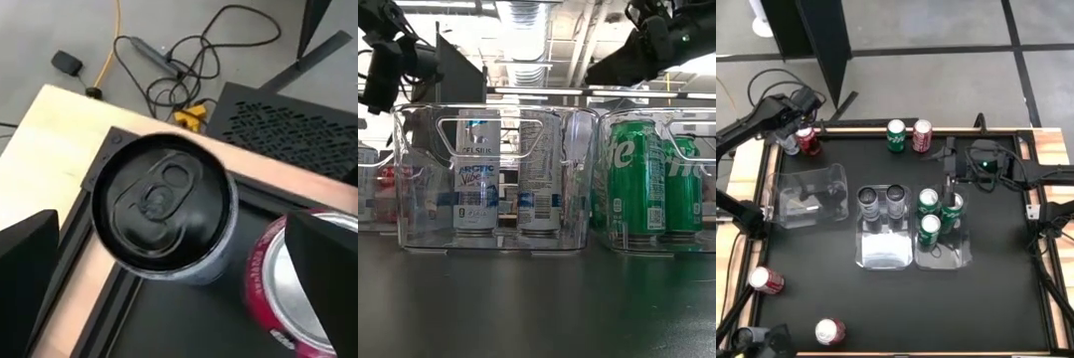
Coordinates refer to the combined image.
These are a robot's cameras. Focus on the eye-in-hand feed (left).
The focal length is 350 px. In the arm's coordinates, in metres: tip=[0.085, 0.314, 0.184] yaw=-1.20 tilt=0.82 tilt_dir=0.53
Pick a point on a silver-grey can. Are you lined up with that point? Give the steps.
Silver-grey can: pixel (164, 213)
Where the gripper would land if lowered vertically: (181, 252)
Gap right in the image ≈ -0.006 m
Gap up in the image ≈ 0.015 m
Image right, in the arm's axes = (cos(yaw), sin(yaw)) = (cos(-1.20), sin(-1.20)) = (0.362, -0.932)
Image up, in the arm's axes = (-sin(yaw), cos(yaw)) = (0.932, 0.362)
Move = gap right · image right + gap up · image up = -0.006 · (0.362, -0.932) + 0.015 · (0.932, 0.362) = (0.012, 0.011) m
Goal = tip + move = (0.085, 0.314) + (0.012, 0.011) = (0.097, 0.325) m
Length of the move = √(0.012² + 0.011²) = 0.016 m
Lined up (within 0.02 m)? 0.016 < 0.02, so yes
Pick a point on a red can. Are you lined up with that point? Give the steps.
Red can: pixel (287, 283)
Where the gripper would land if lowered vertically: (181, 252)
Gap right in the image ≈ 0.046 m
Gap up in the image ≈ -0.008 m
Image right, in the arm's axes = (cos(yaw), sin(yaw)) = (cos(-1.20), sin(-1.20)) = (0.362, -0.932)
Image up, in the arm's axes = (-sin(yaw), cos(yaw)) = (0.932, 0.362)
Move = gap right · image right + gap up · image up = 0.046 · (0.362, -0.932) + (-0.008) · (0.932, 0.362) = (0.009, -0.046) m
Goal = tip + move = (0.085, 0.314) + (0.009, -0.046) = (0.094, 0.268) m
Length of the move = √(0.009² + (-0.046)²) = 0.047 m
Lined up (within 0.02 m)? 0.047 ≥ 0.02, so no
